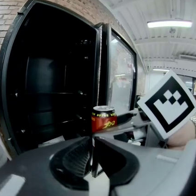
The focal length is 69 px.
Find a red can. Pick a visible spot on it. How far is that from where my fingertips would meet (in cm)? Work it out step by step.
Where the fingertips would meet: at (96, 136), depth ≈ 11.0 cm
Red can: at (103, 119), depth ≈ 14.5 cm
Forward = object depth − fingertip depth = 14.5 − 11.0 = 3.5 cm
Right of the fingertips ≈ 1.8 cm
Down from the fingertips ≈ -2.2 cm
Straight-line distance = √(forward² + right² + down²) = √(3.5² + 1.8² + (-2.2)²) = 4.5 cm
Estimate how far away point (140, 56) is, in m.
2.521
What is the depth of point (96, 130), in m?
0.152
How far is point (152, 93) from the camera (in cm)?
7.0
